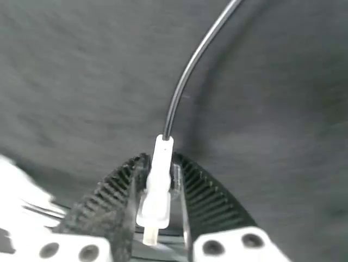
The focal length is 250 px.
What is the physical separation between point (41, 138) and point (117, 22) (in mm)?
80

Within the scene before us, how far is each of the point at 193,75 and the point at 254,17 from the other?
0.115 feet

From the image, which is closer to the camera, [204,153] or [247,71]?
[247,71]

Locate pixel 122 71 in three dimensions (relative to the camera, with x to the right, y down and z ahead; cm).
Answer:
(-2.3, -2.7, 11.8)

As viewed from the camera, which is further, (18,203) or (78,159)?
(18,203)

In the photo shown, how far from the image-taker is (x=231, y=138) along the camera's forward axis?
0.136m

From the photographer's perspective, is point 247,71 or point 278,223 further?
point 278,223

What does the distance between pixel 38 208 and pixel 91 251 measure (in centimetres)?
11.9

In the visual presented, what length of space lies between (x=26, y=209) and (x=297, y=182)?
180 millimetres

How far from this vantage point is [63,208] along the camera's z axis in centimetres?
17.3

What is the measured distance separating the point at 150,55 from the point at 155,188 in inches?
2.43

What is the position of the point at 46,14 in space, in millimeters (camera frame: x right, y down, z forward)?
(-53, -49, 106)

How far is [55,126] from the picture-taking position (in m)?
0.137

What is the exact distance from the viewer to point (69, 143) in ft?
0.468

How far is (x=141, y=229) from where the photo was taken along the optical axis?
178mm

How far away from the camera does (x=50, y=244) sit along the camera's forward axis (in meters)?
0.076

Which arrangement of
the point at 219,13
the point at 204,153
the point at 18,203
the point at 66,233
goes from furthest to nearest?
the point at 18,203, the point at 204,153, the point at 219,13, the point at 66,233

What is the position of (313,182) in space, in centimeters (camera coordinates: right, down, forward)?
(8.6, 3.3, 15.0)

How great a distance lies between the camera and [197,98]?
124mm

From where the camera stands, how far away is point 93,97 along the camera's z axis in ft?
0.415

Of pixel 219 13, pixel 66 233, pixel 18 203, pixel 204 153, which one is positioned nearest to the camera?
pixel 66 233

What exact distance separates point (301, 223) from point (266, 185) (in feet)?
0.151

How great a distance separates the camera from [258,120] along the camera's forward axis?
0.129 meters
